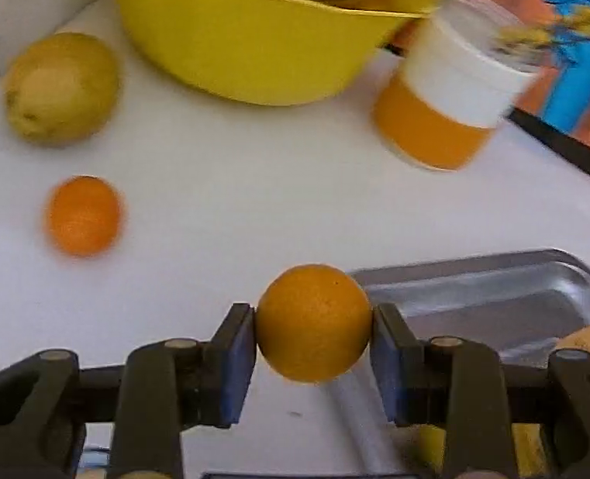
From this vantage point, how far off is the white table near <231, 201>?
Roughly 0.283 m.

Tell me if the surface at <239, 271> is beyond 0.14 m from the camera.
Yes

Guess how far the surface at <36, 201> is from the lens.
It's 0.235 m away.

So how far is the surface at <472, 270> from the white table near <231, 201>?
Roughly 0.129 m.

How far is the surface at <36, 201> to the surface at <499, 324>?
About 0.238 m, straight-line.

